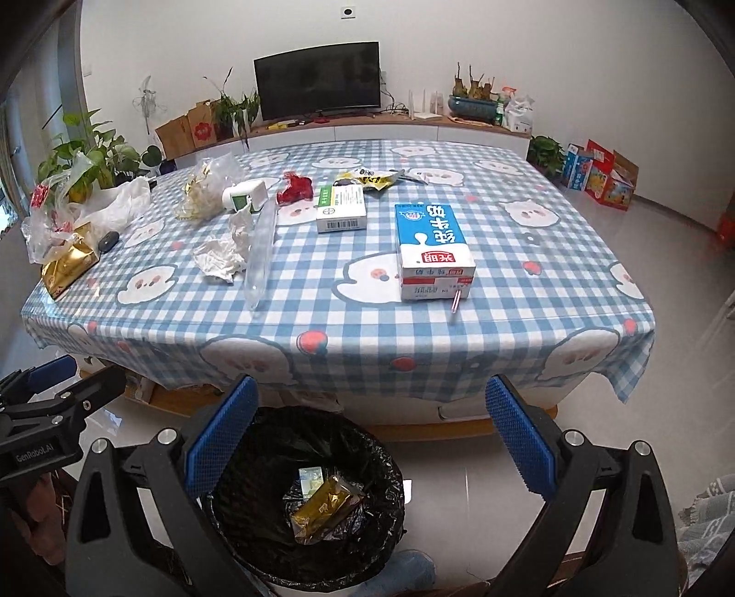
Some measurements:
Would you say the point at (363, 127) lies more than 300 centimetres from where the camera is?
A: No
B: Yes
A
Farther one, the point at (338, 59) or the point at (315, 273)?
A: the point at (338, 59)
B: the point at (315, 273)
A
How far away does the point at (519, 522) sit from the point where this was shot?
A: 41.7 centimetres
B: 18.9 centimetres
A
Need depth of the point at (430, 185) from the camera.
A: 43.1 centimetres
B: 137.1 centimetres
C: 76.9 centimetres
A
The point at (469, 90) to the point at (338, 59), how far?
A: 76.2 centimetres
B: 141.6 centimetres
A
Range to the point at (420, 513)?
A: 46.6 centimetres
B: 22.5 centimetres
A
